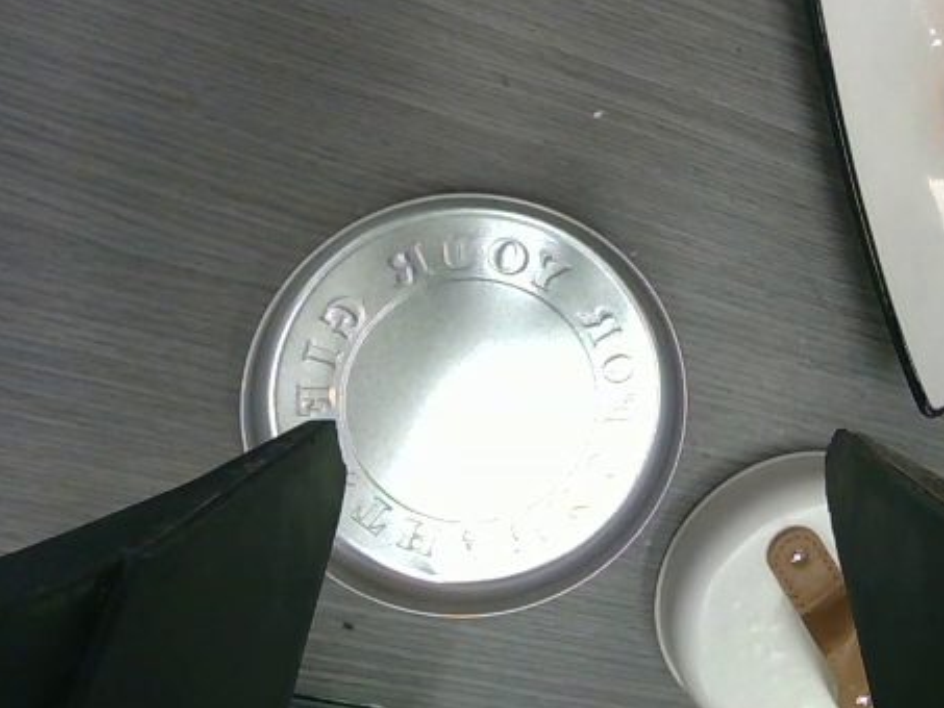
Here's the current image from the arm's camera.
### How far does the arm still need to advance before the fingertips are even with the brown strap at [809, 575]?
Roughly 3.2 cm.

### how much to nudge the hand left or right for the brown strap at [809, 575]
Something like 7.4 cm right.

### gripper pushed 4 cm where it points... still short of the small round dish at [734, 642]? (Y/N)
N.

### How far away from the fingertips is the round steel tin at [490, 355]?
Something like 12.1 cm.

